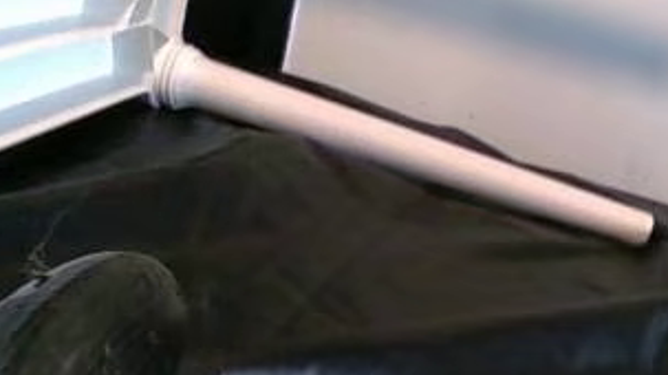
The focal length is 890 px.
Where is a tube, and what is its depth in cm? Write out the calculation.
Position in the image: (190, 80)
Opposite edges: (154, 69), (651, 216)
Span in pixels = sqrt((651 - 154)**2 + (216 - 69)**2) = 518 px
Actual span ~ 33.7 cm
Distance from the camera = focal length * actual span / span in pixels = 890 * 33.7 / 518 = 57.9 cm
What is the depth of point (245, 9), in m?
0.799
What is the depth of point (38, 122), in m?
0.493
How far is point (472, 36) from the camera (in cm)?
75.4
